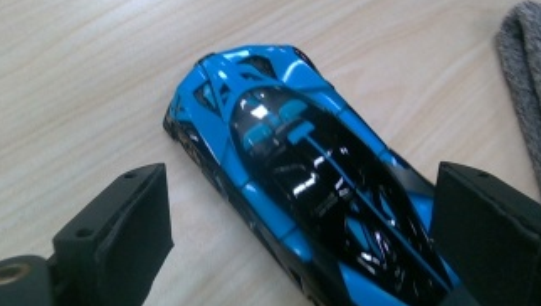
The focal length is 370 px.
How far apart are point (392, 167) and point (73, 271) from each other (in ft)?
0.37

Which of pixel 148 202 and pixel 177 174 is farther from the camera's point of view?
pixel 177 174

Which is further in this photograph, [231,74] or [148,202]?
[231,74]

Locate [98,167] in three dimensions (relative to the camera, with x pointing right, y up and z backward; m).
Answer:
(-0.076, -0.006, -0.160)

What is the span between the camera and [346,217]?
129mm

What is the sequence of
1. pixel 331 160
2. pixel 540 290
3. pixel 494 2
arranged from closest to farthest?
pixel 540 290
pixel 331 160
pixel 494 2

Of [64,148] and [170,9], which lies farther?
[170,9]

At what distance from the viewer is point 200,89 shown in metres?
0.15

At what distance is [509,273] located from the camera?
70 millimetres

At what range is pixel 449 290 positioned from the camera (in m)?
0.11

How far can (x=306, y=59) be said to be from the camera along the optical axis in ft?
0.55

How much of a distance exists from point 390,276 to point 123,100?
0.460ft

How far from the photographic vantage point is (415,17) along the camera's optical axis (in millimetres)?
220

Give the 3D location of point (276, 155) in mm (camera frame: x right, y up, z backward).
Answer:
(2, -1, -140)

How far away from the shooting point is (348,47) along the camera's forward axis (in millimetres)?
204

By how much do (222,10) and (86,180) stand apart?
11.6 centimetres

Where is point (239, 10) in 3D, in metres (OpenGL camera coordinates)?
(-0.017, 0.079, -0.206)

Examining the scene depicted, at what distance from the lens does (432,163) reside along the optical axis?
18.0 centimetres

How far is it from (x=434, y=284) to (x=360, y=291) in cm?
2.4

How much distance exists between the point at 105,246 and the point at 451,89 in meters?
0.19

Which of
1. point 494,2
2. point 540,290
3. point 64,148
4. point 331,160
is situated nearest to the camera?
point 540,290

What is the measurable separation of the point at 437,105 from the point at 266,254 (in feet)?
0.40

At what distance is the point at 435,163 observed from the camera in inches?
7.09
